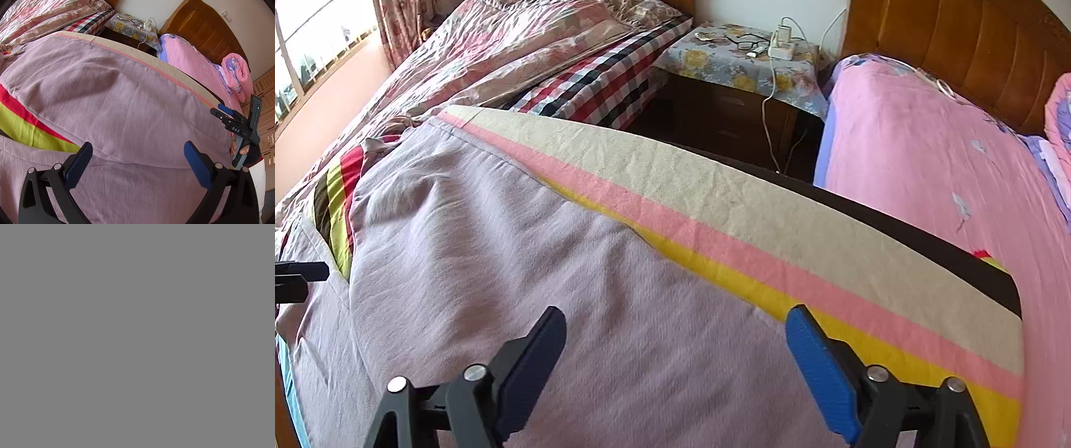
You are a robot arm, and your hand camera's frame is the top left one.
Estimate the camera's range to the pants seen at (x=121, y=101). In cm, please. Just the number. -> 19.8
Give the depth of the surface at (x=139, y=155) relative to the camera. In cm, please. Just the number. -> 16.3
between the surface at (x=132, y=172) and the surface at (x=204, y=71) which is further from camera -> surface at (x=204, y=71)
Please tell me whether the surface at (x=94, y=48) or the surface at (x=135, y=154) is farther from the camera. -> surface at (x=94, y=48)
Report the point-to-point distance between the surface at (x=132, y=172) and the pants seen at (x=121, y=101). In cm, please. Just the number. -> 12.4
